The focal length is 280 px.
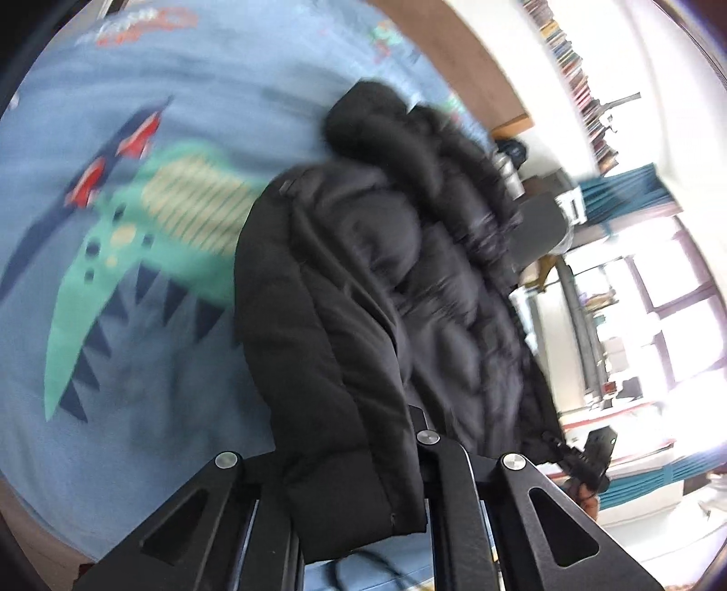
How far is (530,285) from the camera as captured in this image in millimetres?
1550

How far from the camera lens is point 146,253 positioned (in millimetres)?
126

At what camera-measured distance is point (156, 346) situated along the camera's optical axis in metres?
0.124

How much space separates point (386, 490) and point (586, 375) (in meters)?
1.704

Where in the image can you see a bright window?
(682, 318)

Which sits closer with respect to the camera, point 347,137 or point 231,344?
point 231,344

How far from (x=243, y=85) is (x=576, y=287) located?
6.351 feet

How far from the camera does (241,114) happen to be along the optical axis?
197 millimetres

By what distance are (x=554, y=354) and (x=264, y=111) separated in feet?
7.513

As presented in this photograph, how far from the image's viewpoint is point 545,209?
1.351 metres

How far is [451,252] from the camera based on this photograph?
0.303 m

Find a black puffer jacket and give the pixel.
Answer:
(364, 282)

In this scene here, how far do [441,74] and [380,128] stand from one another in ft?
5.173

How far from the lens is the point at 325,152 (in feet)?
0.893

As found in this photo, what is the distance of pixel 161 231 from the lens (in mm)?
135

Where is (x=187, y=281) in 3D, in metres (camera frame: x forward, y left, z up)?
(0.145, 0.111, 0.017)

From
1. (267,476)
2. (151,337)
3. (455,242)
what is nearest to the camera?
(267,476)

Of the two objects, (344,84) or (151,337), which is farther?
(344,84)

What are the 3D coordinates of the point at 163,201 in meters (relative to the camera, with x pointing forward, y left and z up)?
(0.139, 0.136, 0.071)
